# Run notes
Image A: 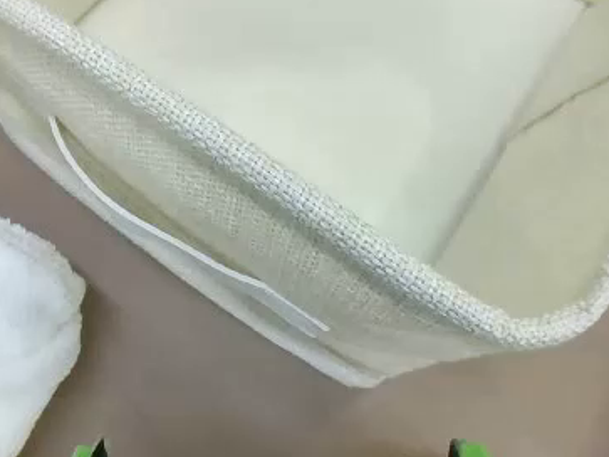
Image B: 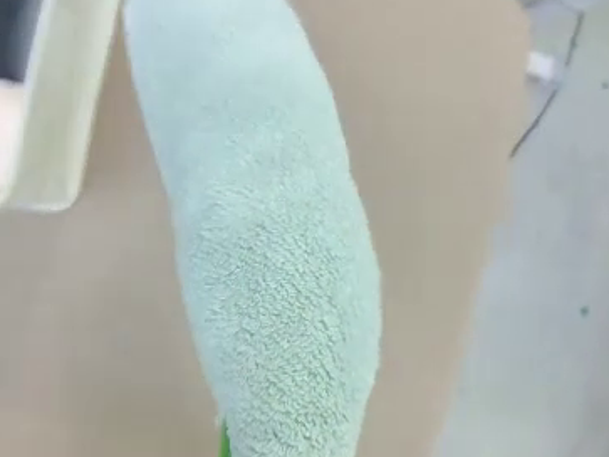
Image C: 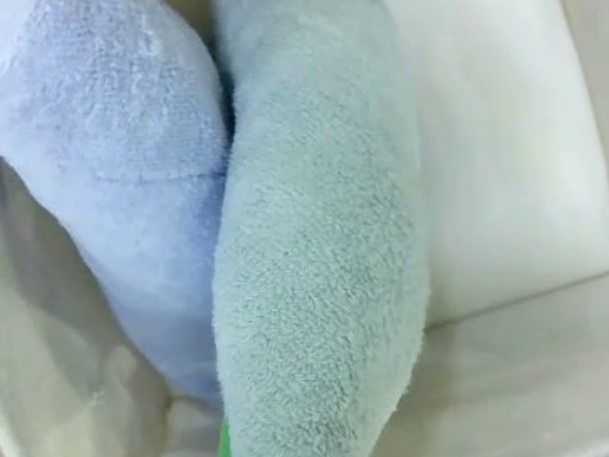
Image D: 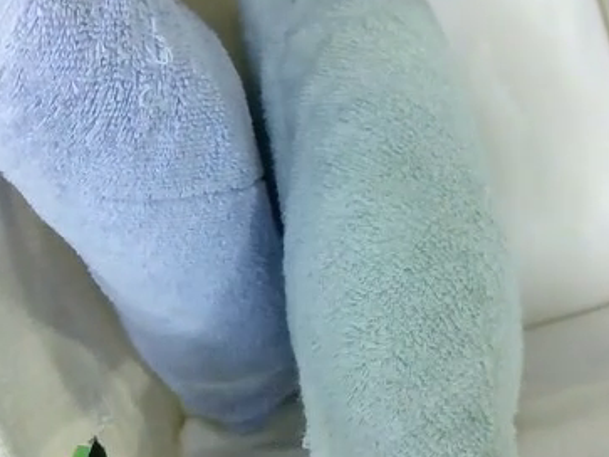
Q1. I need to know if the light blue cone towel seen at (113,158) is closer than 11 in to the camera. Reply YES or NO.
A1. YES

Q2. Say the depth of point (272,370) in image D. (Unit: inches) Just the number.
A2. 9.6

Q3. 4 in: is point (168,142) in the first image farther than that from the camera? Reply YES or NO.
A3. YES

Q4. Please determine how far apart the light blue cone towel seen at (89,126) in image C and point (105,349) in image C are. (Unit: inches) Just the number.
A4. 5.2

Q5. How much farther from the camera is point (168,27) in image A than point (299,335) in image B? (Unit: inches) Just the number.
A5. 6.3

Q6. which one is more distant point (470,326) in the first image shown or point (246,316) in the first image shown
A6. point (246,316) in the first image shown

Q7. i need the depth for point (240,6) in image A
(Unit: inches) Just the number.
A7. 11.3

